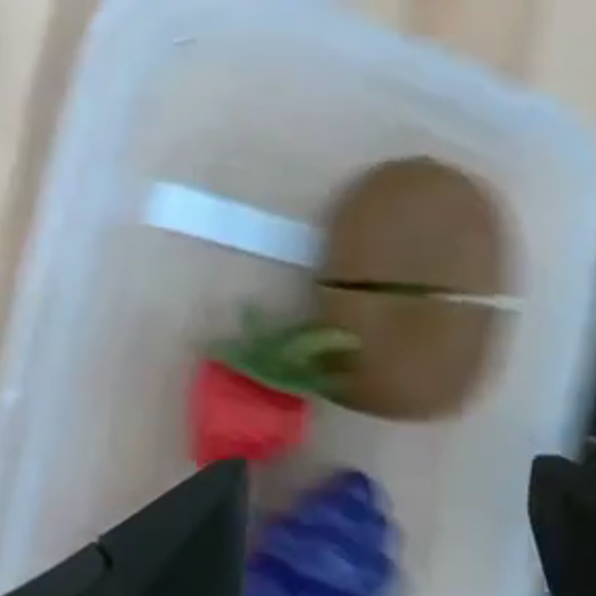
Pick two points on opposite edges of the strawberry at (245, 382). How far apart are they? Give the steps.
Actual span ≈ 2.9 cm
Endpoints: (205, 360), (308, 418)
Span in pixels = sqrt((308 - 205)^2 + (418 - 360)^2) = 118 px
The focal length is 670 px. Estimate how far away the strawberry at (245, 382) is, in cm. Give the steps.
Depth = focal length * actual span / span in pixels = 670 * 2.9 / 118 = 16.5 cm
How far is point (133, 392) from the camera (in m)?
0.177
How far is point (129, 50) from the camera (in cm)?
17.3
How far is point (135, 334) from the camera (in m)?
0.176
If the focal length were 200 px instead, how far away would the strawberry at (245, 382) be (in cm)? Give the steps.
Depth = focal length * actual span / span in pixels = 200 * 2.9 / 118 = 4.9 cm
